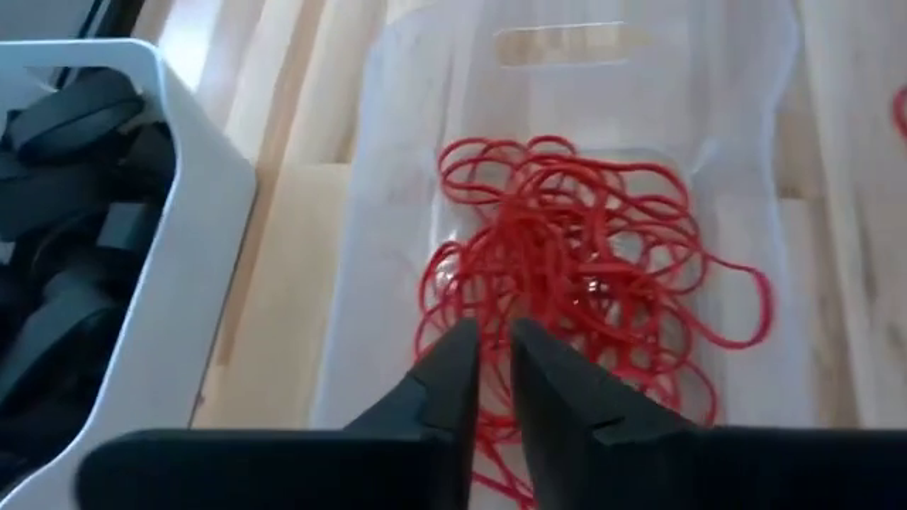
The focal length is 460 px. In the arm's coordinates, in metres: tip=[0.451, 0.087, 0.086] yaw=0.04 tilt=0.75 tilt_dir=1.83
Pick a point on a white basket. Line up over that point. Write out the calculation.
White basket: at (159, 361)
Going straight down, the gripper lands at: (526, 383)
Gap right in the picture ≈ -0.149 m
Gap up in the picture ≈ 0.008 m
Picture right, in the arm's axes = (cos(yaw), sin(yaw)) = (cos(0.04), sin(0.04)) = (0.999, 0.040)
Picture up, in the arm's axes = (-sin(yaw), cos(yaw)) = (-0.040, 0.999)
Move = gap right × picture right + gap up × picture up = -0.149 × (0.999, 0.040) + 0.008 × (-0.040, 0.999) = (-0.149, 0.002) m
Target = tip + move = (0.451, 0.087) + (-0.149, 0.002) = (0.302, 0.089) m
Length of the move = √((-0.149)² + 0.002²) = 0.149 m
Already lined up (within 0.02 m)? 0.149 ≥ 0.02, so no
